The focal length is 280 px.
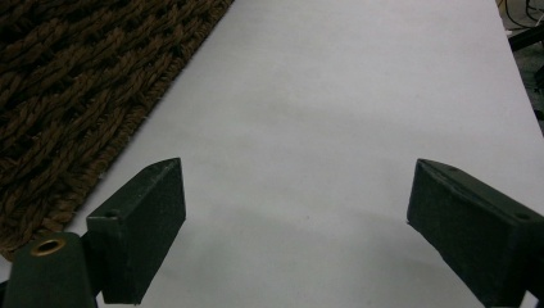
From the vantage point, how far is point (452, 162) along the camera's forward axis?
138mm

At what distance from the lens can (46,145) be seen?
0.346 feet

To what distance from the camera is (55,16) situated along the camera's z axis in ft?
0.33

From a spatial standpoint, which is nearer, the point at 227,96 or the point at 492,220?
the point at 492,220

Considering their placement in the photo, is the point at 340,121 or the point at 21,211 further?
the point at 340,121

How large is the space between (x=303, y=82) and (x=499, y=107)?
4.49 inches

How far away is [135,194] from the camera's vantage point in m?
0.07

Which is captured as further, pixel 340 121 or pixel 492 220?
pixel 340 121

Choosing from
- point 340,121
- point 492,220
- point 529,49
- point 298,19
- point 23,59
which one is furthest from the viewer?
point 529,49

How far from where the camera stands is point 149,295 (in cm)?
10.6

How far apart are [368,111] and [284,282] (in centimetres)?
10.5

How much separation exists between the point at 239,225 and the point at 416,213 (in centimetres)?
7.0

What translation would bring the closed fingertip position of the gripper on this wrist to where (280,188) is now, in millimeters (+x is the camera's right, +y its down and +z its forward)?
(-5, 10, 20)

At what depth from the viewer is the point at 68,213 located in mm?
116

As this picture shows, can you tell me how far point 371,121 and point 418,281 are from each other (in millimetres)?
83

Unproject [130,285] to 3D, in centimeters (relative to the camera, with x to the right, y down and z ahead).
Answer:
(-3.3, 3.1, 6.5)

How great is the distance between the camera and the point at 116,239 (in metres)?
0.06

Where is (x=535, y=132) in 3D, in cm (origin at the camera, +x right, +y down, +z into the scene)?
(14.1, -1.1, 14.8)

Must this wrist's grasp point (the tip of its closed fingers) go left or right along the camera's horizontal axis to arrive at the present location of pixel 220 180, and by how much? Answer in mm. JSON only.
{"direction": "left", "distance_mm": 34}

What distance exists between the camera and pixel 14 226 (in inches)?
3.99

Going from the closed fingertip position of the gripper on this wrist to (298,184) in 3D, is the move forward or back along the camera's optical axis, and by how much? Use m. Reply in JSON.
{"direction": "forward", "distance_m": 0.021}

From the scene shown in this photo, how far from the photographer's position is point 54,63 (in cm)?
10.2

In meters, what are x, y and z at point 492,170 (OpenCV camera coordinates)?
(0.107, 0.008, 0.135)

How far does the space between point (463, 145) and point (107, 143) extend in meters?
0.18

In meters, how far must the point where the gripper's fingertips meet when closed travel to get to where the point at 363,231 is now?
0.04

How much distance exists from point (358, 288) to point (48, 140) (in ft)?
0.43

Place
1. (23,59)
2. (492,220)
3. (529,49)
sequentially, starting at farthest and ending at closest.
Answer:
(529,49) > (23,59) > (492,220)
